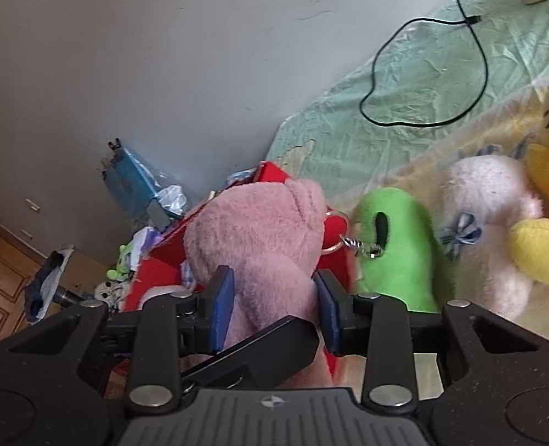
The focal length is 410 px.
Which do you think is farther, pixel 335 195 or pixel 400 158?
pixel 335 195

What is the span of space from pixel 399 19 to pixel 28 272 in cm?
276.7

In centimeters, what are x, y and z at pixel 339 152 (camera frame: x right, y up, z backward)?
(9.2, 9.9, -56.8)

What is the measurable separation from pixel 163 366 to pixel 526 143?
297 millimetres

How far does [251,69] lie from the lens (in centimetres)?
76.2

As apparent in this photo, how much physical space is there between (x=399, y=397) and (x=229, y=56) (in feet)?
2.56

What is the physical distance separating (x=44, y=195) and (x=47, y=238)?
1.931ft

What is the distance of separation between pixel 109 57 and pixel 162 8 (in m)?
0.22

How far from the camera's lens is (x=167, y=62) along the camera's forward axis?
0.81 meters

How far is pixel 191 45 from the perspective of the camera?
29.50 inches

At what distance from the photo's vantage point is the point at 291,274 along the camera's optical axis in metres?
0.13

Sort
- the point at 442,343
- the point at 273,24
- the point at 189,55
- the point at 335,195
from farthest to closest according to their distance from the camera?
the point at 189,55
the point at 273,24
the point at 335,195
the point at 442,343

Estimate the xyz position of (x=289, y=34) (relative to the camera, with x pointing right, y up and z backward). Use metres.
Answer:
(0.026, 0.331, -0.669)

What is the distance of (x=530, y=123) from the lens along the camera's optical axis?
11.33 inches

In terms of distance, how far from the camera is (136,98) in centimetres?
92.6

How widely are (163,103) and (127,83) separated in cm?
10.4

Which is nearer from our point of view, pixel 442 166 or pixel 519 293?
pixel 519 293

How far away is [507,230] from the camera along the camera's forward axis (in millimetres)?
207

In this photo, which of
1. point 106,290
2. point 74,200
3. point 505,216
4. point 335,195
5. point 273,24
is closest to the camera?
point 505,216

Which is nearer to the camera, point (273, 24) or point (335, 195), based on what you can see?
point (335, 195)

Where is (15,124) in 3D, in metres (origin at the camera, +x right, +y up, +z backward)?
(-0.921, 0.325, -1.209)

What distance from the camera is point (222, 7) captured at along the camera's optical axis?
2.164 feet

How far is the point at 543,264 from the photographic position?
6.86 inches
